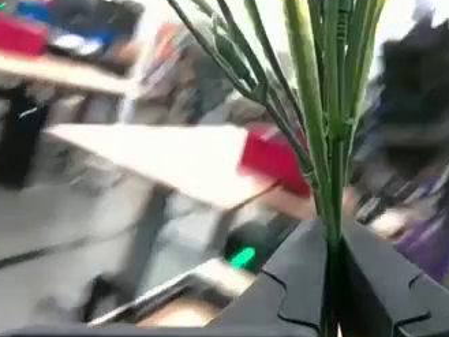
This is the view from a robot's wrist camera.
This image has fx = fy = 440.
Q1. which is deeper point (83, 0) or point (339, 301)
A1. Of point (83, 0) and point (339, 301), the more remote from the camera is point (83, 0).

Q2. Is point (165, 174) more than 1.3 meters from where the picture was taken?
A2. yep

Q3. depth of point (184, 298)
Measure in m.
A3. From where the picture was taken, point (184, 298) is about 0.79 meters away.

